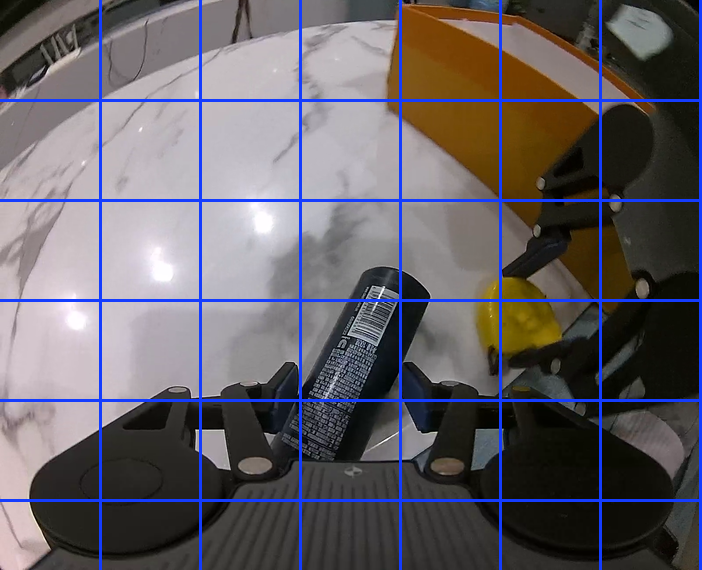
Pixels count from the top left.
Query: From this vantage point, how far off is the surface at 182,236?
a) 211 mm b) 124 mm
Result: a
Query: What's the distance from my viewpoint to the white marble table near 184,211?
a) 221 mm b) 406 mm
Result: a
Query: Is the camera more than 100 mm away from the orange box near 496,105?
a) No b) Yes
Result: b
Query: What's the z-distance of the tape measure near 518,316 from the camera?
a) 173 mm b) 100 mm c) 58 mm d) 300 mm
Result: a
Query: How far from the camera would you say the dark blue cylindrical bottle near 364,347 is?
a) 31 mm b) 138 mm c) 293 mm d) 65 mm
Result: b
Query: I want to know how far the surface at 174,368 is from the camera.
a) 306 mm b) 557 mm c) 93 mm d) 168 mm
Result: d
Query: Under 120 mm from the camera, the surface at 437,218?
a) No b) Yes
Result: a
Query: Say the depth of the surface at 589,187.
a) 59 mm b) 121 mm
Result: b
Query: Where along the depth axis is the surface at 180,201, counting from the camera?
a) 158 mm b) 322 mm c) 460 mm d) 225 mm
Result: d
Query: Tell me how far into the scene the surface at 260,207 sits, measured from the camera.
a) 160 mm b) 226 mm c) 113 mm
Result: b
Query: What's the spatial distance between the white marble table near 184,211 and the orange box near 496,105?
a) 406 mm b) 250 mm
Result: b
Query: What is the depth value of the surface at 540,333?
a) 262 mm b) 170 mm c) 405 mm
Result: b
